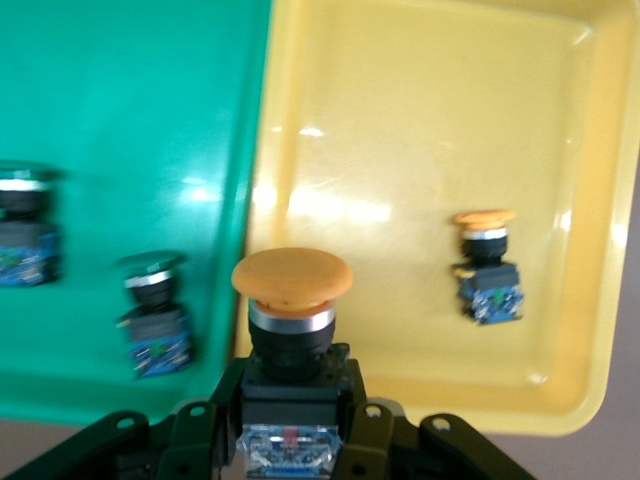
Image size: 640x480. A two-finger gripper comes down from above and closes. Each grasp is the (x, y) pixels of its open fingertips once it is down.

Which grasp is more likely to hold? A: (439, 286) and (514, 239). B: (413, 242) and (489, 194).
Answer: A

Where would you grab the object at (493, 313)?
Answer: [[440, 272], [515, 260]]

